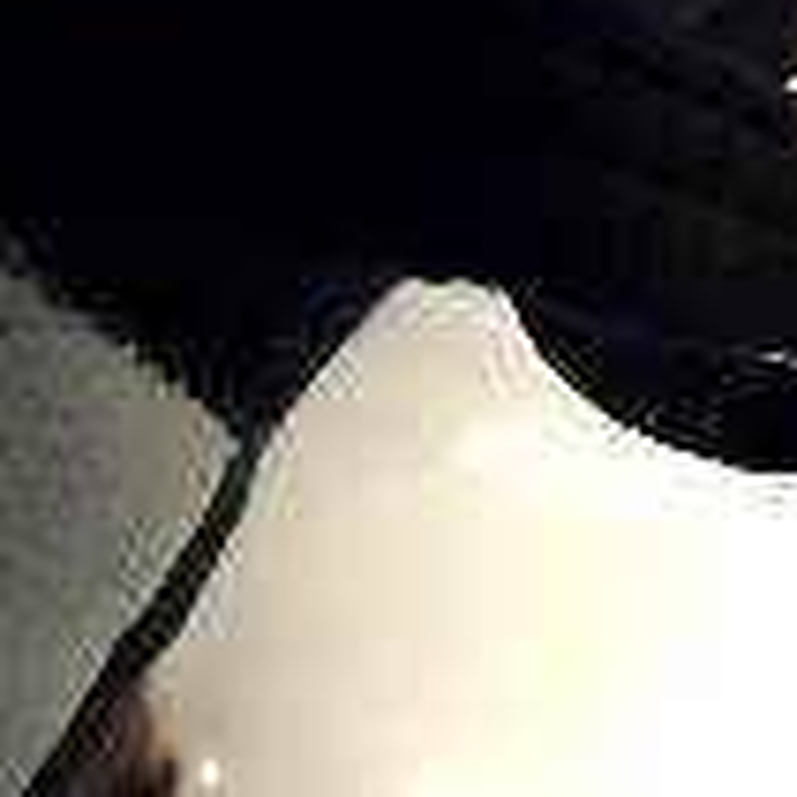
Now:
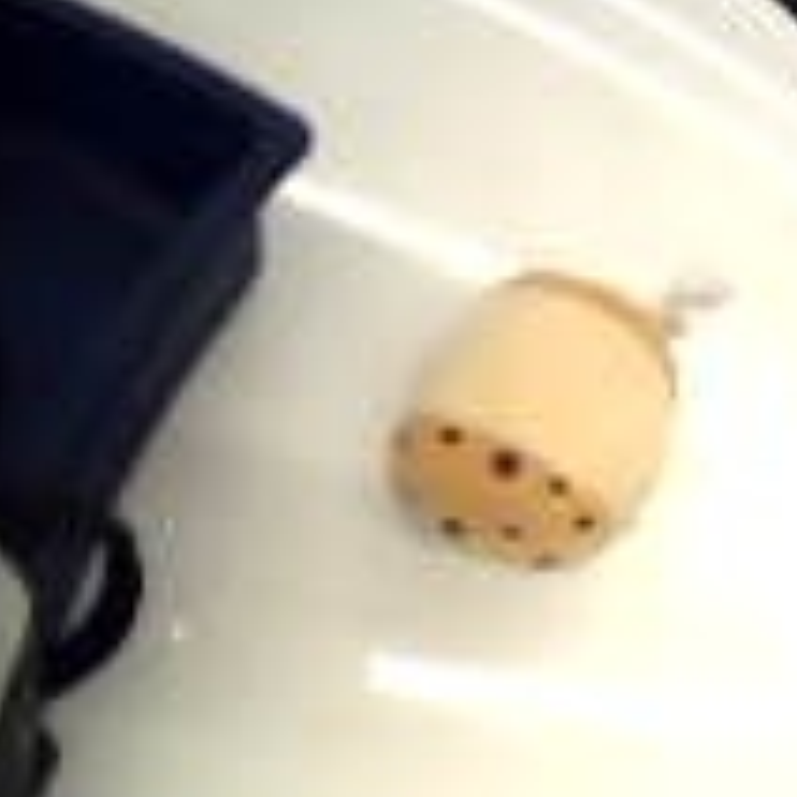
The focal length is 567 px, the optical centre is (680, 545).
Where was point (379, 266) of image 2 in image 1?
out of view
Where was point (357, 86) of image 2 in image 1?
out of view
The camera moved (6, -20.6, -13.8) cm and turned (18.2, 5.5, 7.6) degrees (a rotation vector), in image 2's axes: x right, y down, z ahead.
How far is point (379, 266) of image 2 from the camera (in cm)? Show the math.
Same point in image 1: out of view, so can't triangulate
Depth: about 25.0 cm
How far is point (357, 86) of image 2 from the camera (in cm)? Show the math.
Same point in image 1: out of view, so can't triangulate
Depth: about 24.1 cm
